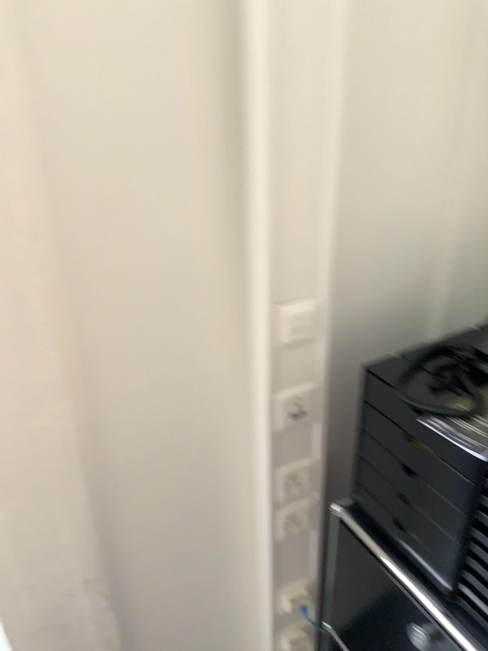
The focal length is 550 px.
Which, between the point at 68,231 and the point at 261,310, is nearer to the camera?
the point at 68,231

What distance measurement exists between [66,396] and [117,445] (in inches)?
5.9

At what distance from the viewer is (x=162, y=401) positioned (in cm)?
96

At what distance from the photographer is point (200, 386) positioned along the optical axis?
0.98 metres

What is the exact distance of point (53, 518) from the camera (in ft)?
3.09

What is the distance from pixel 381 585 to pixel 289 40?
1029 millimetres

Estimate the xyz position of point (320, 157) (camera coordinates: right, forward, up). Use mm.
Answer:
(115, 815, 239)

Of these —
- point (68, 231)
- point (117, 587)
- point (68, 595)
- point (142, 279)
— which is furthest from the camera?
point (117, 587)

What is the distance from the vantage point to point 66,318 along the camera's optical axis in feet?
2.67

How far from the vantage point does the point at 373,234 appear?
3.27ft

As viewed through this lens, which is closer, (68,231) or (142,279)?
(68,231)

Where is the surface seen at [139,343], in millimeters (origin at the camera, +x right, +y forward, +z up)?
(-170, 899, -41)

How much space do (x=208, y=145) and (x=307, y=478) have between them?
0.67 m

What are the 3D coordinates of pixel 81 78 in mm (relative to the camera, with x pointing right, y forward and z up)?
(-209, 707, 310)

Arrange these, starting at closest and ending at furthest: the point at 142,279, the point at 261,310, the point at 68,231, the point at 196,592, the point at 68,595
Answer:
1. the point at 68,231
2. the point at 142,279
3. the point at 261,310
4. the point at 68,595
5. the point at 196,592

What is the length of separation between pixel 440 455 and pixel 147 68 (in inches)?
27.4

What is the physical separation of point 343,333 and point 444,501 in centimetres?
35

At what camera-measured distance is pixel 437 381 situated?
871 mm

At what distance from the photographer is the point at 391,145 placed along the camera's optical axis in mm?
937

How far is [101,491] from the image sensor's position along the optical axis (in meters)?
0.98

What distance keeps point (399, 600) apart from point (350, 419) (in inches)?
14.0

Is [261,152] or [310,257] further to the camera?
[310,257]

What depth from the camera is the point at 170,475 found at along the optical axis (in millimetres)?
1042
